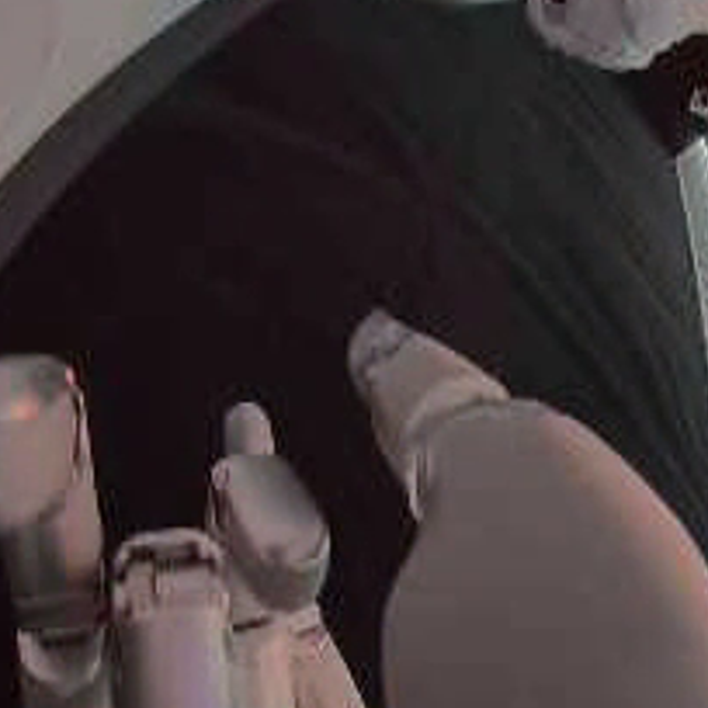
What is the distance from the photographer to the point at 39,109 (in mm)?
204

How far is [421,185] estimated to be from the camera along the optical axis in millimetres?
999

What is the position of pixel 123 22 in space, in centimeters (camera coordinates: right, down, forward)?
(-12.6, -15.2, 23.0)

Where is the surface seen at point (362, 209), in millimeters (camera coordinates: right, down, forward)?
(15, -217, 884)

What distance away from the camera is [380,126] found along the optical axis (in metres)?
1.01

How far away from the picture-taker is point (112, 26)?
224 millimetres

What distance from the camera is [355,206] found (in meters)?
0.88

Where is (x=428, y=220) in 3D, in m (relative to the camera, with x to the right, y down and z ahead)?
(0.151, -0.225, 0.970)

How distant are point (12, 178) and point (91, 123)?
0.222 ft

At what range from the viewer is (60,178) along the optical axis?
0.26 metres

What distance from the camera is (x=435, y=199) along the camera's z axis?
1007 millimetres

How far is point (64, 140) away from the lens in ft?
0.81

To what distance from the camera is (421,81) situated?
1.17 metres
